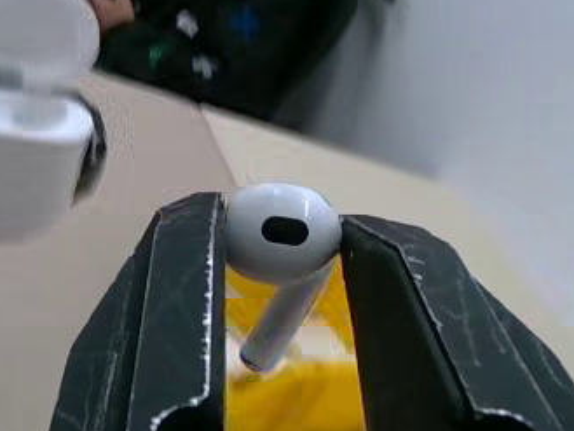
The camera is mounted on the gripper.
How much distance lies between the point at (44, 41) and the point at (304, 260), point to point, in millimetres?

~66 mm.

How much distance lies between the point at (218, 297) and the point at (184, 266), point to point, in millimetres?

~6 mm.

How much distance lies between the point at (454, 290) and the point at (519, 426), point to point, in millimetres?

~16 mm.

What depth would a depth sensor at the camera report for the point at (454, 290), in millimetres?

~73 mm.

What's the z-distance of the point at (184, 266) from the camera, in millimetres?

~73 mm.

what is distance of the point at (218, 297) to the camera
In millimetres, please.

~69 mm.

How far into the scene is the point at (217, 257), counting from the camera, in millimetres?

~76 mm.

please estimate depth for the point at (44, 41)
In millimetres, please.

~123 mm.

